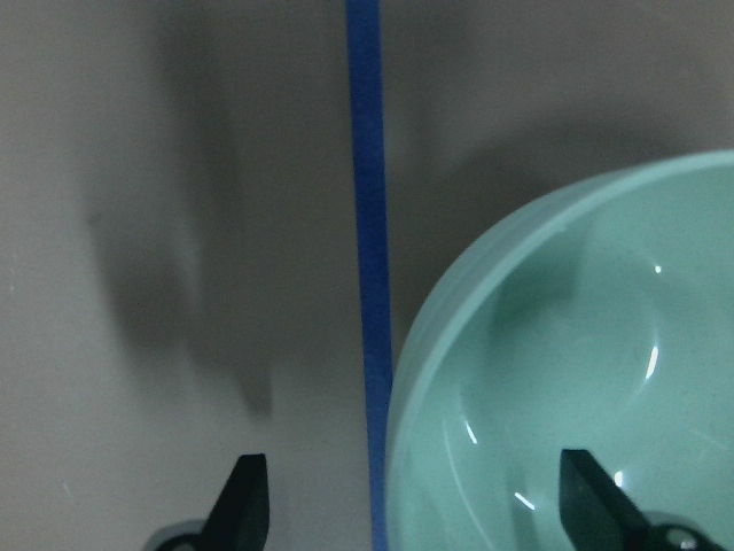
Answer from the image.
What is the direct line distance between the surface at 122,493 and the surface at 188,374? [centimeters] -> 4.8
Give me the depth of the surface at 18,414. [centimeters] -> 16.4
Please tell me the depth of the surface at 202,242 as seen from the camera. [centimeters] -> 16.0
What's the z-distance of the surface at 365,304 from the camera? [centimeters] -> 17.3
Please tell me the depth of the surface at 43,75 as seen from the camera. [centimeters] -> 14.1
